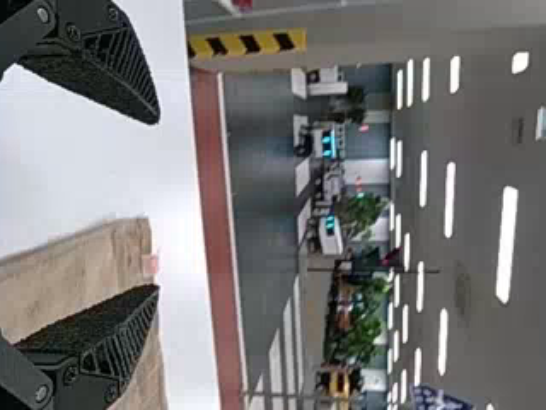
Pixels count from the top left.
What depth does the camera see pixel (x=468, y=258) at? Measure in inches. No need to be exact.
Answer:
206 in
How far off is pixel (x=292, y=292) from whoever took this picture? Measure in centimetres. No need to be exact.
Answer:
608 cm
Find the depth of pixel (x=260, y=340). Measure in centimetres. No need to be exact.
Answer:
412 cm
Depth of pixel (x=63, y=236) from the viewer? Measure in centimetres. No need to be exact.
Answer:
32 cm
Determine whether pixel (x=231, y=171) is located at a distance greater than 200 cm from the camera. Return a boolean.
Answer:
true
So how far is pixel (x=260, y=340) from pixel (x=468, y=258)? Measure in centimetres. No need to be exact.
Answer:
330 cm
